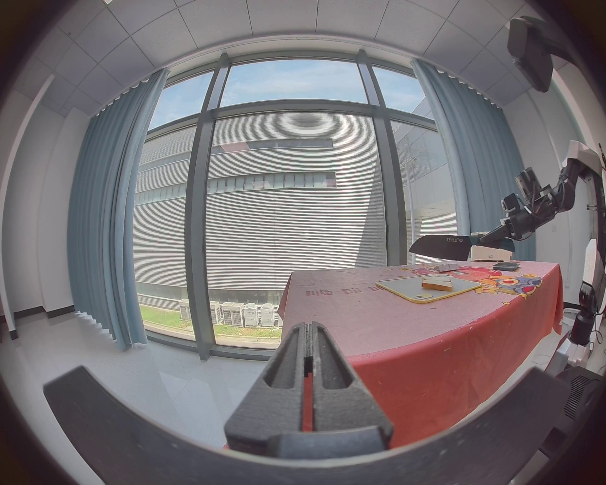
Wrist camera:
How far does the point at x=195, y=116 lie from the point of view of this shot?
104.5 cm.
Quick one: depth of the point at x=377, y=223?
118.0 cm.
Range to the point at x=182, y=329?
113.8 cm.
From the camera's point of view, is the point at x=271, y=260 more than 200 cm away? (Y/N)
N.
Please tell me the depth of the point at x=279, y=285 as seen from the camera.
117.7 cm.
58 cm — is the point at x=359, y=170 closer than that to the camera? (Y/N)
N.
